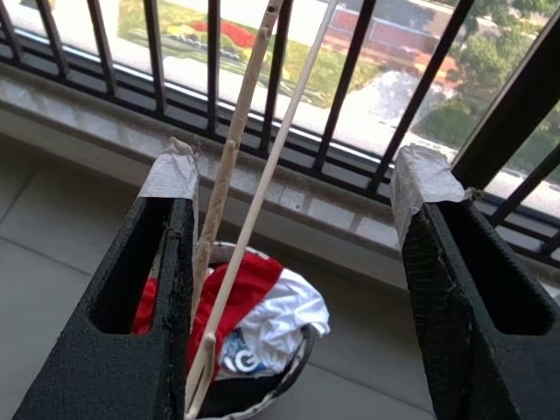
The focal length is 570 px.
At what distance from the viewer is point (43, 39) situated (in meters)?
1.293

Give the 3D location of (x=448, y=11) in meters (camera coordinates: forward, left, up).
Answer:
(0.833, -0.247, 0.290)

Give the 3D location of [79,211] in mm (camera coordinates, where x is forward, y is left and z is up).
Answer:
(1506, 538, -5)

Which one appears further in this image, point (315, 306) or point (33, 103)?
point (33, 103)

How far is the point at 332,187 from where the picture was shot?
4.196ft

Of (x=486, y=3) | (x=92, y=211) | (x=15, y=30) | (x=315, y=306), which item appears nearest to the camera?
(x=486, y=3)

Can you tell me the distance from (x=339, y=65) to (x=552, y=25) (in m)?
0.347

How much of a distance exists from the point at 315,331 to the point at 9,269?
84.7 centimetres

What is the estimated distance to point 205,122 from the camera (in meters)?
1.270

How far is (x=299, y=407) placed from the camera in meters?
1.352

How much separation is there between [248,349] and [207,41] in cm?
57.6

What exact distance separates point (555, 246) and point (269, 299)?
23.48 inches

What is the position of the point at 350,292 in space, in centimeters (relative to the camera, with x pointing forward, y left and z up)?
(146.3, -17.8, -21.0)

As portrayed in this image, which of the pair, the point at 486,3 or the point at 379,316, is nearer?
the point at 486,3

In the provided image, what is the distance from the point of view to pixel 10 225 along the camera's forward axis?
147.7 centimetres

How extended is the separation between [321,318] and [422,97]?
17.71 inches

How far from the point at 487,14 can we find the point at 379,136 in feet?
1.256

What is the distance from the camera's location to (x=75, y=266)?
144.5cm

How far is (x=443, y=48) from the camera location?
878mm

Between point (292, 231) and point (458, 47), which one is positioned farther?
point (292, 231)

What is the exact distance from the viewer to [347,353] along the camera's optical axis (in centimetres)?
140.6

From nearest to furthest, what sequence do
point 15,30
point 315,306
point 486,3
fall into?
point 486,3, point 315,306, point 15,30

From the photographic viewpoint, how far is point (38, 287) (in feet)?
4.653
